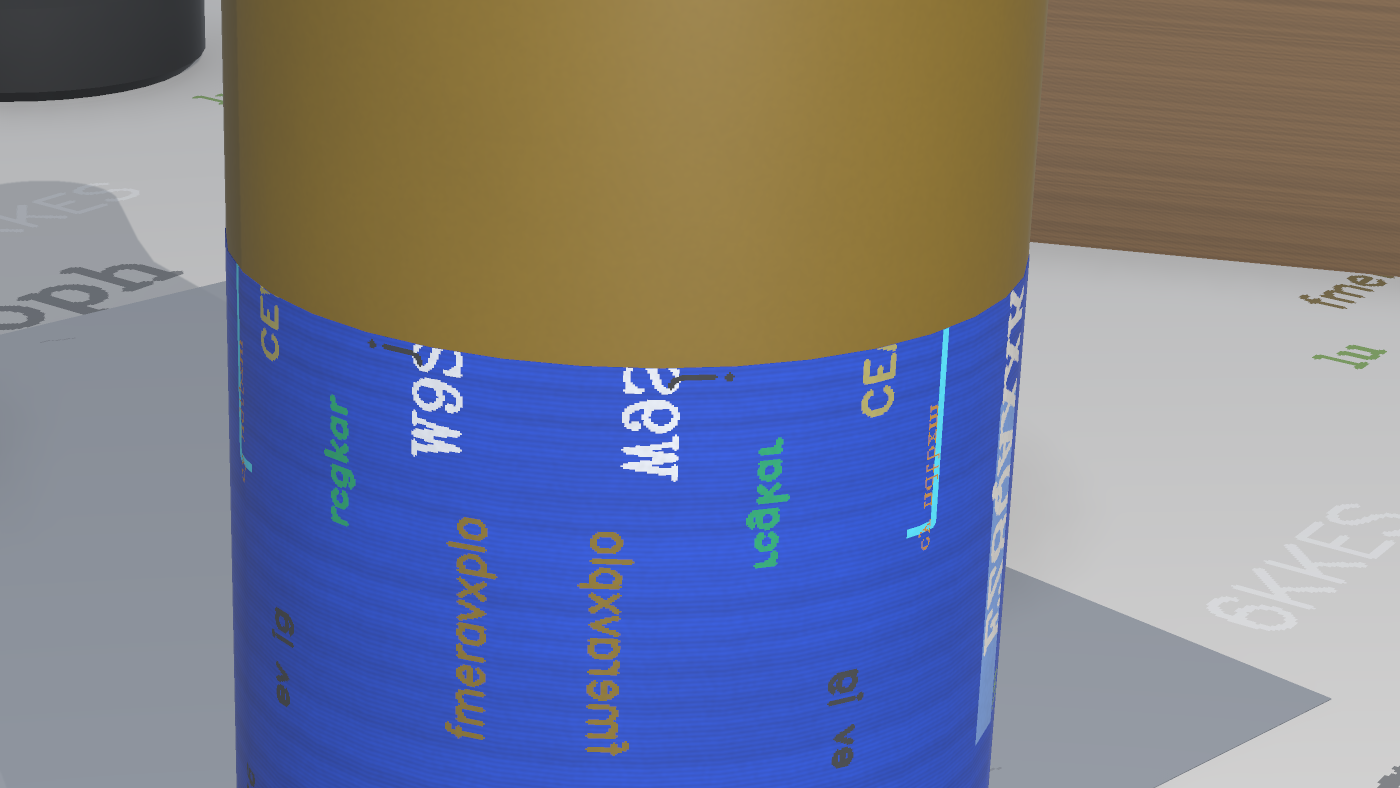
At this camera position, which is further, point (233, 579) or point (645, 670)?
point (233, 579)

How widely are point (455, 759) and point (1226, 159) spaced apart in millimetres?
563

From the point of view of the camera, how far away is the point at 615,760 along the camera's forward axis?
305 mm

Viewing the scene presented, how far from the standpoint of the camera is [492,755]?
30.6 cm

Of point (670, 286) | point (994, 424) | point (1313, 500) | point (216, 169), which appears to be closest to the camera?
point (670, 286)

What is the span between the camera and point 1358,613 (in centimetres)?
62.0

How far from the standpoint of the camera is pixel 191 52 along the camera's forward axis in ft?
3.258

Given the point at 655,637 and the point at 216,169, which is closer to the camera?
the point at 655,637

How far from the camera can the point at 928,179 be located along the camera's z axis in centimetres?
29.5

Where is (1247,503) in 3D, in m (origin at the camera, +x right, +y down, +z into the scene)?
(0.123, 0.025, 0.674)

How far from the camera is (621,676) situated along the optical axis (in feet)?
0.988

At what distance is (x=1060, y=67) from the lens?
0.835m

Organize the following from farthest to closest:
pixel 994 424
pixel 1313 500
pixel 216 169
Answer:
1. pixel 216 169
2. pixel 1313 500
3. pixel 994 424

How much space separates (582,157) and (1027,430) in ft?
1.444

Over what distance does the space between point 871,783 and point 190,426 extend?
0.404 meters

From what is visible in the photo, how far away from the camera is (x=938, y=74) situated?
0.292 meters

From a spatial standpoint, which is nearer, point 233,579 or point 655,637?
point 655,637

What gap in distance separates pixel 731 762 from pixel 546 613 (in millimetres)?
25

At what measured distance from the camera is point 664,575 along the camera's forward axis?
0.976 ft

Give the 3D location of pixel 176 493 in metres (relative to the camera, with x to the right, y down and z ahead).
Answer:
(-0.115, 0.022, 0.657)

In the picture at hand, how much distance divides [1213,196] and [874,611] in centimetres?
55.0

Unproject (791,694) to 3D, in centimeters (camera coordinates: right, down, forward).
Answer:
(0.9, 3.1, 30.6)

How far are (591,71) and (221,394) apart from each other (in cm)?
44.9
